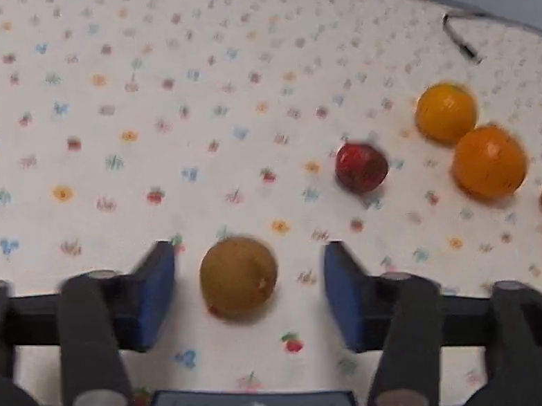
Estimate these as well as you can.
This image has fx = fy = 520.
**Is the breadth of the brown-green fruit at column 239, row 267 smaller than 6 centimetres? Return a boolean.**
True

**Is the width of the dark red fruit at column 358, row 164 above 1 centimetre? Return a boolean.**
True

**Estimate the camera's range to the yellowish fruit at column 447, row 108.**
Around 29.4 centimetres.

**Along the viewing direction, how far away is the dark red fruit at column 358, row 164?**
Around 23.6 centimetres.

